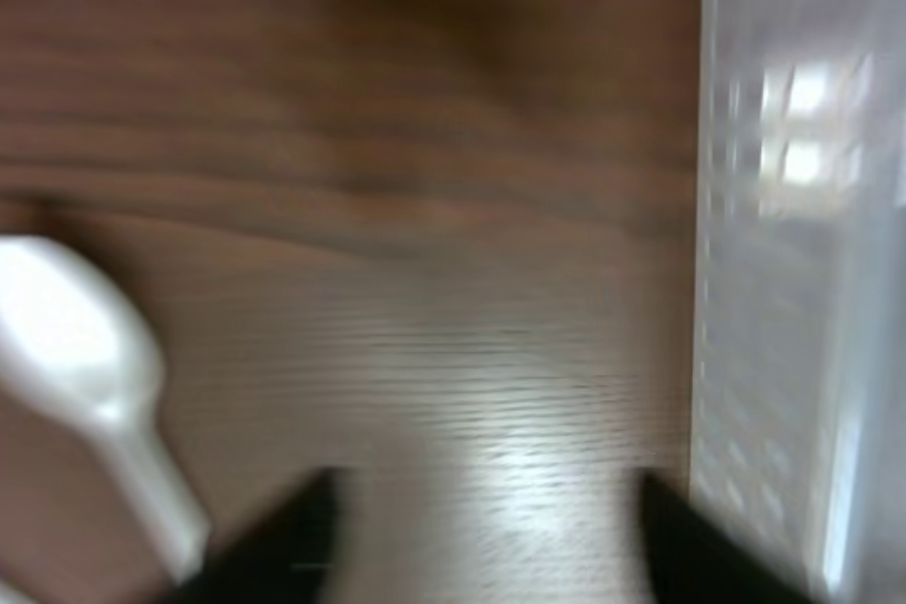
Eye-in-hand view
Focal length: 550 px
### Exercise: find the lateral displacement from the fingertips to the spoon at <49, 327>. Answer in m. Format: JSON Use signs: + is right.
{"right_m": -0.133}

### How far ahead of the fingertips, along the approach axis, is the spoon at <49, 327>? Answer in m. Format: JSON
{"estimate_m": 0.076}

